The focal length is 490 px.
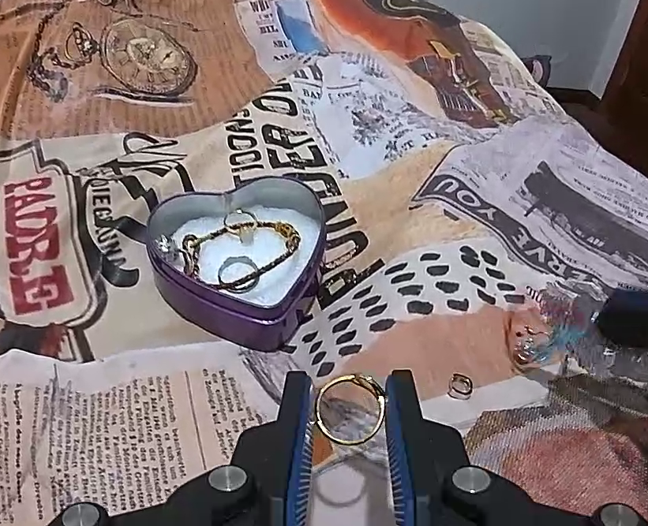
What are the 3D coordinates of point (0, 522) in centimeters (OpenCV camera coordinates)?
(-14.3, 11.2, 15.3)

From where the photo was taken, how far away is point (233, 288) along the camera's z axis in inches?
9.44

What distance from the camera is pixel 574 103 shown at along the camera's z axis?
6.557ft

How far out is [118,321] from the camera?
0.25 meters

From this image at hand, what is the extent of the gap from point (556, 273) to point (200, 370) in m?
0.20

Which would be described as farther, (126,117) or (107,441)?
(126,117)

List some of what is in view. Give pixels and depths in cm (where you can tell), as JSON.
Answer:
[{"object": "bedspread", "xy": [50, 428], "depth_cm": 18.7}, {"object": "tin", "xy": [237, 262], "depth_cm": 25.4}, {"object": "gold ring", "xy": [348, 409]}]

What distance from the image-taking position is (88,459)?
179mm

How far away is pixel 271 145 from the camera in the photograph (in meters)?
0.36

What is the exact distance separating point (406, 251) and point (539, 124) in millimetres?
293

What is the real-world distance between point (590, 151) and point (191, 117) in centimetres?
41.9

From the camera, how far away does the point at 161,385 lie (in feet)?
0.71

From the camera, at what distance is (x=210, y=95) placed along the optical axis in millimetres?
547

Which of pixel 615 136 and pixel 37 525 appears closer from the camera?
pixel 37 525

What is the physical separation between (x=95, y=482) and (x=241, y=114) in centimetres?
29.2

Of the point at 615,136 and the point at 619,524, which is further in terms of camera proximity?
the point at 615,136

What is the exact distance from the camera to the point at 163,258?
0.24m

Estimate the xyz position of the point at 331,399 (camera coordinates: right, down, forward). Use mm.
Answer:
(3, 55, 191)
